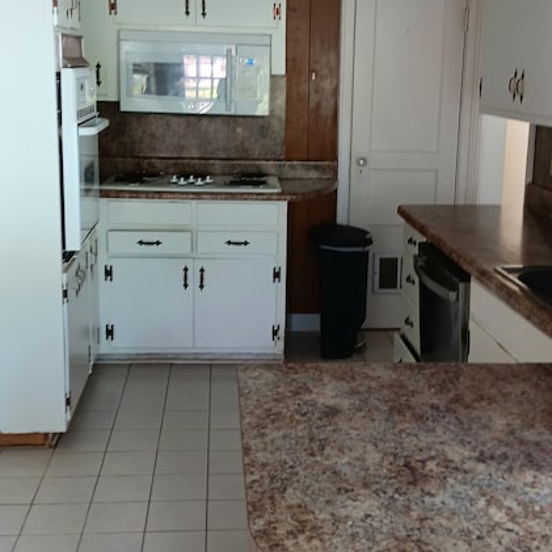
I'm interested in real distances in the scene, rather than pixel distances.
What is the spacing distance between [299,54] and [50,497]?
2721 mm

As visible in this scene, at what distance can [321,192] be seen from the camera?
4348 mm

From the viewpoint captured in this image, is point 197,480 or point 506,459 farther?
point 197,480

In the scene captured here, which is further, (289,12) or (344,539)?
(289,12)

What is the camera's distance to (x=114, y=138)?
15.2ft

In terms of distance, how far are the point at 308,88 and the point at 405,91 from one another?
21.6 inches

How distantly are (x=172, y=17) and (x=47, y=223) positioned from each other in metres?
1.61

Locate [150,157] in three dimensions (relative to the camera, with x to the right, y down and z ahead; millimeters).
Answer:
(-707, -664, 4680)

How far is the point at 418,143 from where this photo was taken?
4.71 metres

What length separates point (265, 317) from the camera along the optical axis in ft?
14.0

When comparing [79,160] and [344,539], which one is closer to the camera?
[344,539]

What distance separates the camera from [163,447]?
3440 millimetres

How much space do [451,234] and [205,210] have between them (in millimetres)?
1461

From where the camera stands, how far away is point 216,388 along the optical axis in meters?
4.06

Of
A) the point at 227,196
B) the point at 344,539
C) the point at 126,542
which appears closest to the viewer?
the point at 344,539

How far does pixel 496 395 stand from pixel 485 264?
1182mm

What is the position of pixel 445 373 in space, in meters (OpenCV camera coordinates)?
(0.33, 0.19, 1.64)

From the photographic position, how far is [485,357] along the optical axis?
8.60ft

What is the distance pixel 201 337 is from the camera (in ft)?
14.1

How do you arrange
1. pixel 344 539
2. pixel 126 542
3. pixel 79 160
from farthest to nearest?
pixel 79 160
pixel 126 542
pixel 344 539

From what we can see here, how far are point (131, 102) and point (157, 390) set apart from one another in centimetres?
154

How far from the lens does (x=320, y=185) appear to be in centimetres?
445

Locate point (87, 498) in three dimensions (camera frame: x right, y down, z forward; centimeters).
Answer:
(-67, 80, 303)
